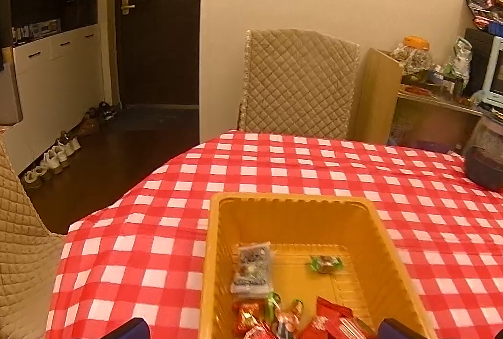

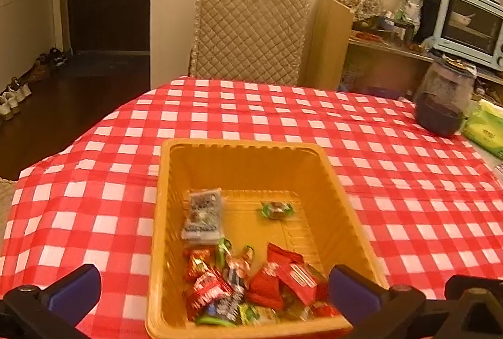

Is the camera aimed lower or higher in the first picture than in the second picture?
higher
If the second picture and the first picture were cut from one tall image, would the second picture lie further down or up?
down
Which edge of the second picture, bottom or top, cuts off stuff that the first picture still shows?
top
